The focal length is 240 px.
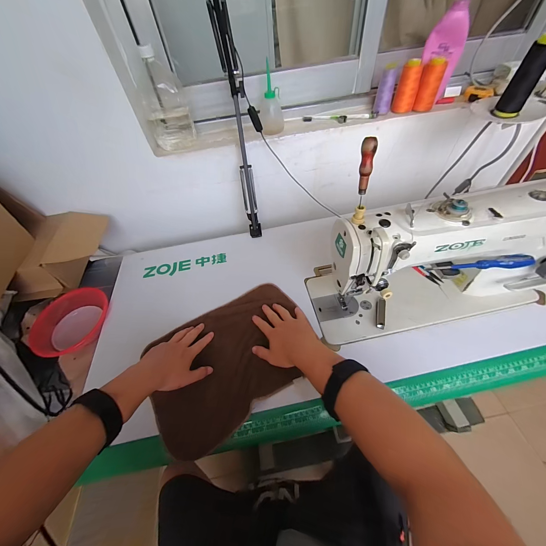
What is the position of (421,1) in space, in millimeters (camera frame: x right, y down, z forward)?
(390, -713, 628)

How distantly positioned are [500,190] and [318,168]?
17.46 inches

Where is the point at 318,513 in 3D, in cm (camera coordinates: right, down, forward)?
(9.4, 50.2, 49.9)

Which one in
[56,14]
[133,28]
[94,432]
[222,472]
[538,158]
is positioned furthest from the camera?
[222,472]

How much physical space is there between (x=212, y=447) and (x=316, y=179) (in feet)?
2.37

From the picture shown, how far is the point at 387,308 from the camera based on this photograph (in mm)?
513

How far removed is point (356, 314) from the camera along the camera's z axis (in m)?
0.52

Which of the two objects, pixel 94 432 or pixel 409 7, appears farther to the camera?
pixel 409 7

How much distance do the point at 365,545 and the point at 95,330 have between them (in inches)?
26.31

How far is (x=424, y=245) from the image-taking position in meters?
0.38

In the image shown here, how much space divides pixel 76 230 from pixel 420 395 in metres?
0.93

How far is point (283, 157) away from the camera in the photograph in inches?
26.53

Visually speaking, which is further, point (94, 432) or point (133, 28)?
point (133, 28)

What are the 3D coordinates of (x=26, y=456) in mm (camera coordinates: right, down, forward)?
(-235, 175, 228)

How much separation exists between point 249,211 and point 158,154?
270 millimetres

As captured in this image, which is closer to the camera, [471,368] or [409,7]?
[471,368]

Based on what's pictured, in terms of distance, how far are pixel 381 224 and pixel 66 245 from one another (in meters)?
0.80

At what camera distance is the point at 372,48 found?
0.59 metres

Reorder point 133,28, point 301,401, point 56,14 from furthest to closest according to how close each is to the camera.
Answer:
point 56,14, point 133,28, point 301,401

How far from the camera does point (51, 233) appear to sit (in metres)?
0.63

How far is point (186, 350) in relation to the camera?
437 mm

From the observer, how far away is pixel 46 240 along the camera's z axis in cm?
62.3

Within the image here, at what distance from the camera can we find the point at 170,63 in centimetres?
56.3
